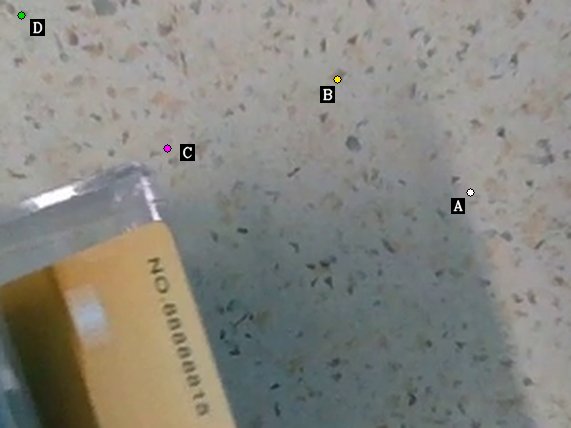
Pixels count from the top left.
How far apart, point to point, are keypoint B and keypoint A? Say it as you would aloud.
Thirty-nine millimetres.
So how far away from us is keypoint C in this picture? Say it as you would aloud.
One hundred eighty-seven millimetres.
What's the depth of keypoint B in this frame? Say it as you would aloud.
One hundred eighty-six millimetres.
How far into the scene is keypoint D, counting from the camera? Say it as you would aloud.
One hundred ninety millimetres.
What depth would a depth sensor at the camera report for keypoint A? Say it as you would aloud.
One hundred eighty-three millimetres.
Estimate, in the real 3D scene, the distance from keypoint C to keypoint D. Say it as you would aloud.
Forty-three millimetres.
